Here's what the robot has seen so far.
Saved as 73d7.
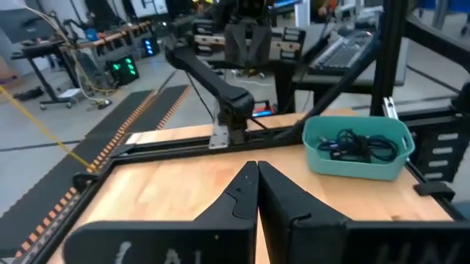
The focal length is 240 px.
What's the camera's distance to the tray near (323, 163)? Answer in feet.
1.6ft.
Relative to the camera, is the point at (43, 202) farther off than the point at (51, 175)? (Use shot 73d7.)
No.
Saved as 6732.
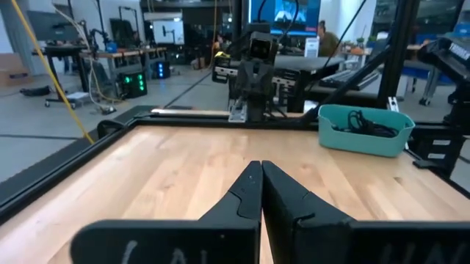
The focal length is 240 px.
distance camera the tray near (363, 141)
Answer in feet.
1.8ft.
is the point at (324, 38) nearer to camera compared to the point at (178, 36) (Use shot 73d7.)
No.
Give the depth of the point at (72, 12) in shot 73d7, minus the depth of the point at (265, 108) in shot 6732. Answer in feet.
12.3ft.
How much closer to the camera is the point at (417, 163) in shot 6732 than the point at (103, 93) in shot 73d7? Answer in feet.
12.0ft.
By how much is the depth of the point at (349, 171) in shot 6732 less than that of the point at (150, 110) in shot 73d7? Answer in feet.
8.9ft.
